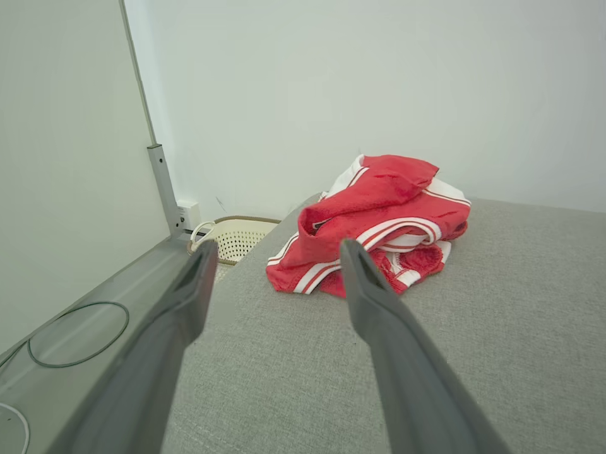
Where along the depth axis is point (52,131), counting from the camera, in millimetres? 570
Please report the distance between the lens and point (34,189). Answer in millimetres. 559
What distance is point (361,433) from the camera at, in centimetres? 19.8
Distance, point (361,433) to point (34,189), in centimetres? 71.4
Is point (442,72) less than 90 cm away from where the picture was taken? Yes.
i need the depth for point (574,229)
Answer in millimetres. 370
